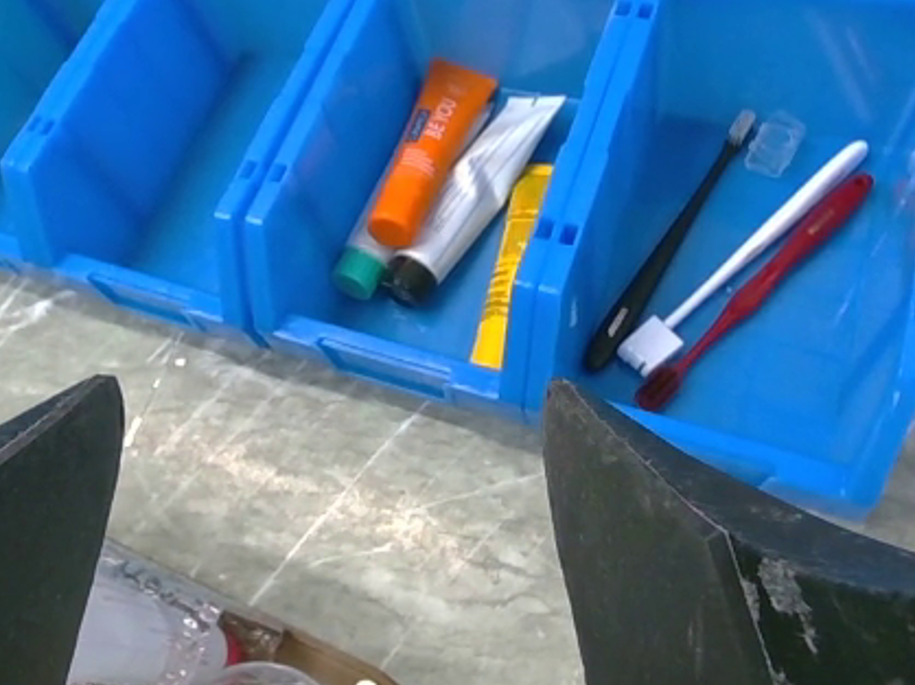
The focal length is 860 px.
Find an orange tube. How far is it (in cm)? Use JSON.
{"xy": [456, 95], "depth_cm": 54.4}
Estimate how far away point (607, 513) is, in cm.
10.9
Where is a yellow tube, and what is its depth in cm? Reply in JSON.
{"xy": [484, 346], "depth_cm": 46.1}
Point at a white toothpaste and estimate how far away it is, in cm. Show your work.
Position in the image: (476, 193)
Endpoints: (450, 178), (499, 211)
Span in the image = √((499 − 450)² + (211 − 178)²) = 59 px
True span ≈ 3.6 cm
Depth = focal length × true span / span in the image = 860 × 3.6 / 59 = 52.5 cm
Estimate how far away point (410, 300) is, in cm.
49.5
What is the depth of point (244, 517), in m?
0.483
